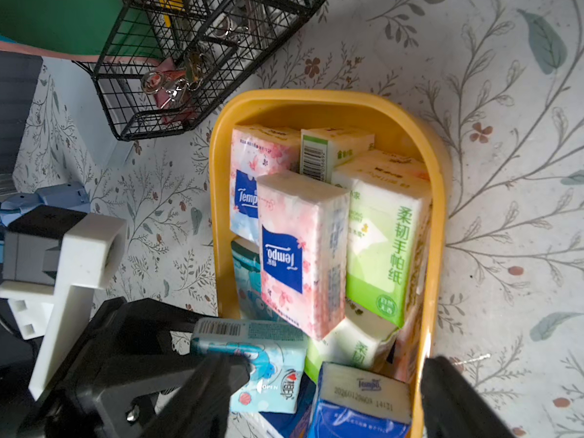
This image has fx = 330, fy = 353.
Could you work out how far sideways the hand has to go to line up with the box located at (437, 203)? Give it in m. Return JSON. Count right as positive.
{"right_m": 0.049}

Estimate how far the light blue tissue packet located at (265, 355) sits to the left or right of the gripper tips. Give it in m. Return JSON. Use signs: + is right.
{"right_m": -0.041}

